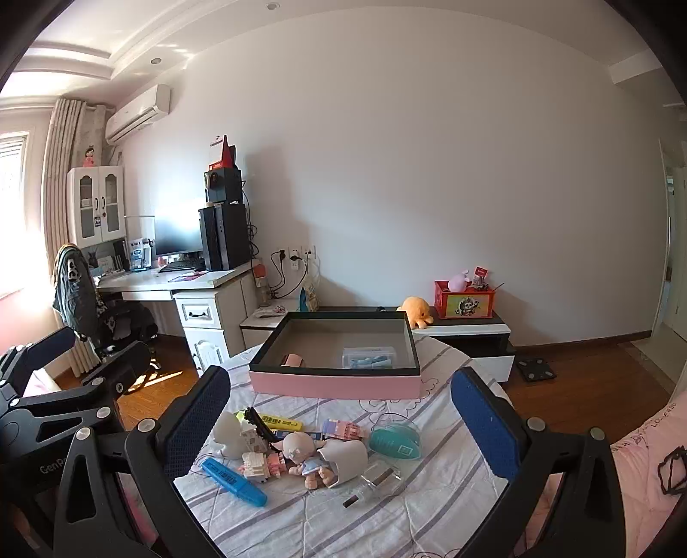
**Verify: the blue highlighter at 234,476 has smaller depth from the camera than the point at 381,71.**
Yes

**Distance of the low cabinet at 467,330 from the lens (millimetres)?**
About 1249 millimetres

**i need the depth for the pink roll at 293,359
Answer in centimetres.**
About 45.7 centimetres

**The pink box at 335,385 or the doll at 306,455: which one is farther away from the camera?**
The pink box

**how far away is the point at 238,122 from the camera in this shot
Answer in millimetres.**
About 1446 millimetres

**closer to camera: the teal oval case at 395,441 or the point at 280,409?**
The teal oval case at 395,441

